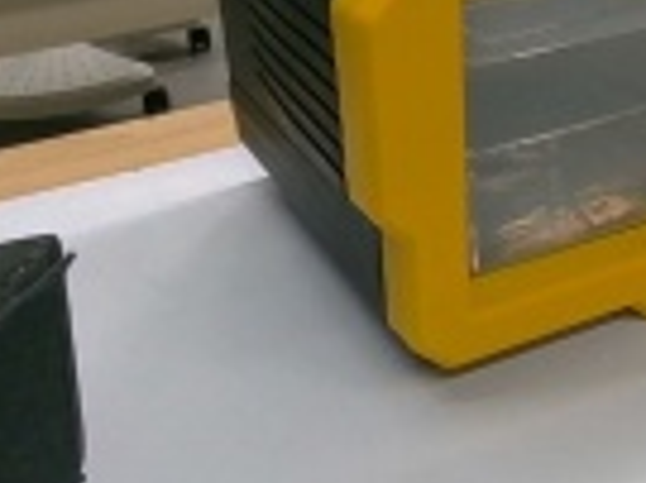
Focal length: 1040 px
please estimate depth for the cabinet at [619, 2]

I'd say 24.5 centimeters.

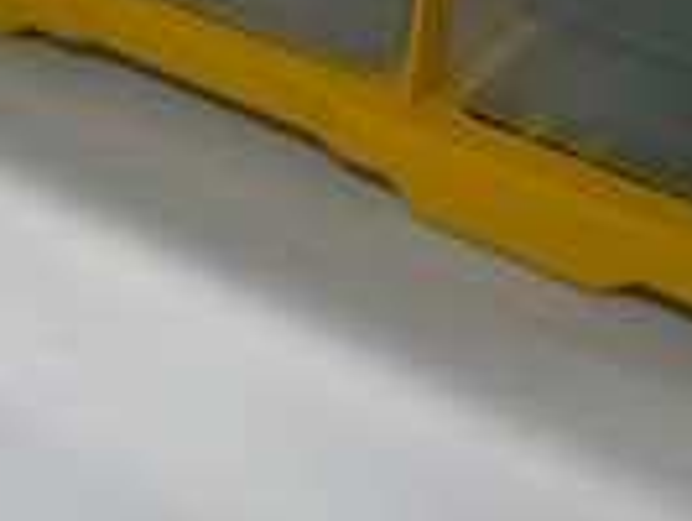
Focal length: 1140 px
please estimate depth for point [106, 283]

I'd say 24.9 centimeters.

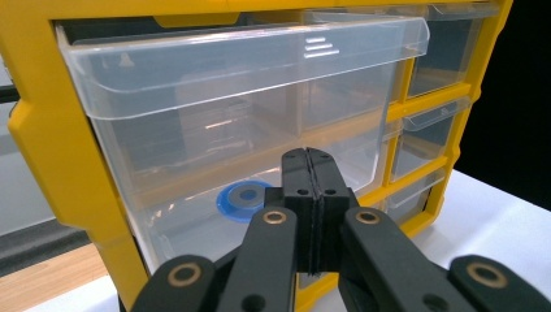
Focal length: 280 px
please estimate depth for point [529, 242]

I'd say 38.7 centimeters.

